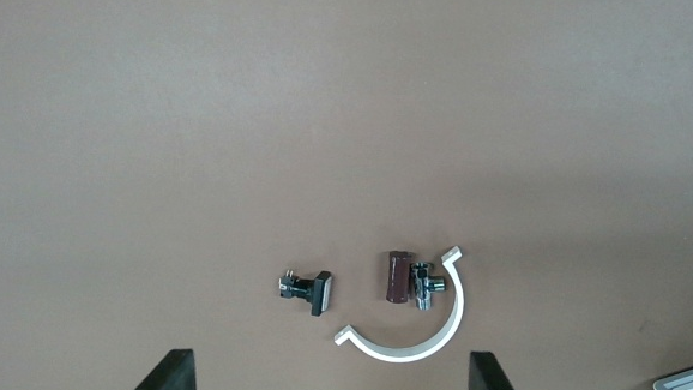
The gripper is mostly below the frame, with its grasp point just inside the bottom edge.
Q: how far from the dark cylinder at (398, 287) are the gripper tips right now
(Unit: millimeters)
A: 419
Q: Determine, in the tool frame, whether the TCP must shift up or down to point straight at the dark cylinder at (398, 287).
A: down
